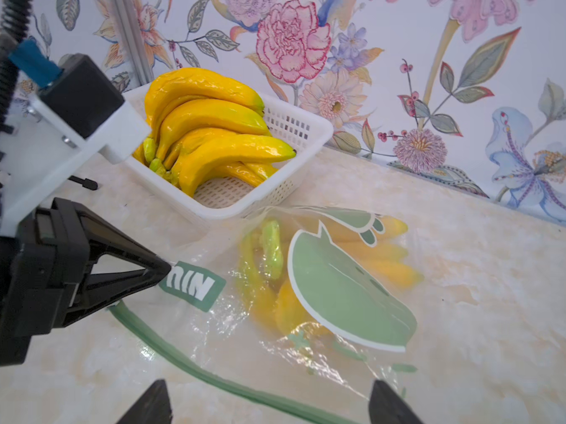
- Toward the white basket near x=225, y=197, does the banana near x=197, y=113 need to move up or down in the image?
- down
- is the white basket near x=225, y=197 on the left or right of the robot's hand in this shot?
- left
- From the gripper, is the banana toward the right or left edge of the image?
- left
